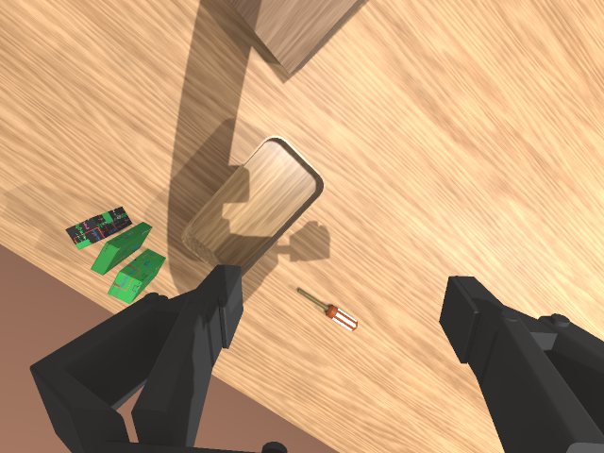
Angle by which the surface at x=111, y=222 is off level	90 degrees
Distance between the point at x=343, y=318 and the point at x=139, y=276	24 centimetres
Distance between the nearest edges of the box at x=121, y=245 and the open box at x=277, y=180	4 centimetres
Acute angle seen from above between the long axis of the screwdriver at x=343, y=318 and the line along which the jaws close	35 degrees
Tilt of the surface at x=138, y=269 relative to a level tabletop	90 degrees
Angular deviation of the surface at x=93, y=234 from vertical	90 degrees
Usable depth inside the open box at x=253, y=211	3 centimetres
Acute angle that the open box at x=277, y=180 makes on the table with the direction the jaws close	48 degrees
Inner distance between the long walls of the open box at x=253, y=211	8 centimetres
